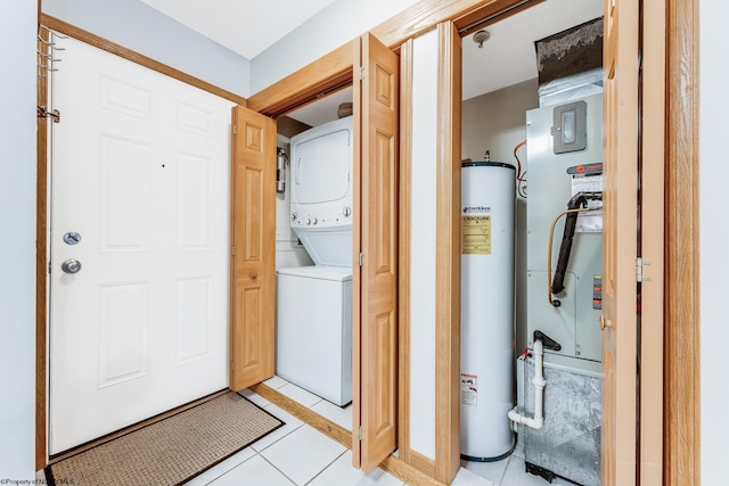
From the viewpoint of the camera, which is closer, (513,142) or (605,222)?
(605,222)

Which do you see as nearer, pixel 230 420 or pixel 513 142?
pixel 230 420

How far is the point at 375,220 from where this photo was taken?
4.29ft

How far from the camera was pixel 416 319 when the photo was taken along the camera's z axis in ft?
4.50

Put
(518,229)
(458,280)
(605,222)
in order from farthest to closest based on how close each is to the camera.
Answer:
(518,229), (458,280), (605,222)

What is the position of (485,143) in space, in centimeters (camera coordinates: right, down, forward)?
(95, -78, 230)

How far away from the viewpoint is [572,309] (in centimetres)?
139

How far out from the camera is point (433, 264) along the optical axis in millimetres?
1320

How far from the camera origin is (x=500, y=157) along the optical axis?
2.23 m

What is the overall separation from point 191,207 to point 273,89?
3.26ft

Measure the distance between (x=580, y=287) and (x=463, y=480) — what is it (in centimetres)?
103

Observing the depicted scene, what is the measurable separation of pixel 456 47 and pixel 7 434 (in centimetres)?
188

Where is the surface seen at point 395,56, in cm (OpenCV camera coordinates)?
(15, -91, 143)

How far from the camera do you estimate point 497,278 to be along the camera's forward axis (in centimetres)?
152

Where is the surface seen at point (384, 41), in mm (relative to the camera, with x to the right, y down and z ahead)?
(99, -1001, 1458)

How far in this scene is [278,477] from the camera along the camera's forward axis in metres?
1.38

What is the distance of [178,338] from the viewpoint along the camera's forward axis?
189 cm

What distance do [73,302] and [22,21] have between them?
136 cm

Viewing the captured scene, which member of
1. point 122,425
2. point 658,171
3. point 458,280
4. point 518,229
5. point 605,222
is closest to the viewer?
point 658,171

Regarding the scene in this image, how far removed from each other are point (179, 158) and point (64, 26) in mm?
757

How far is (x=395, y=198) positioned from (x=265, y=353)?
1595mm

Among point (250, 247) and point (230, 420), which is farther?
point (250, 247)

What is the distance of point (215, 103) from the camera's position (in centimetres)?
209
